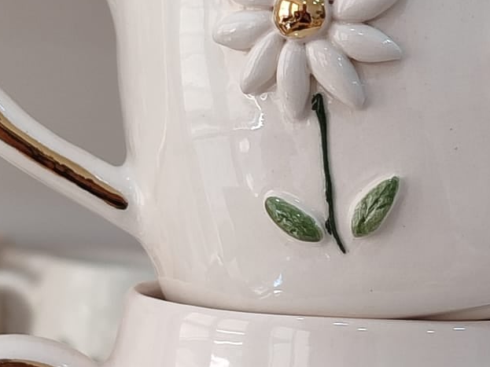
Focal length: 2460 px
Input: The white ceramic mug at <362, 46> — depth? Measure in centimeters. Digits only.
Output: 38.2
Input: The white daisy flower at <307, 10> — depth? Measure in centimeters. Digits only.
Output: 38.3
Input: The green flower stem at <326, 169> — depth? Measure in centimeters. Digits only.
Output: 38.8
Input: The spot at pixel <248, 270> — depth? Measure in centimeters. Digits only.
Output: 39.8
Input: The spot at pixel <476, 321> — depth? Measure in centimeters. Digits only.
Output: 40.3
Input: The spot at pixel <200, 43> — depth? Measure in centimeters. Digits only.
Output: 39.6
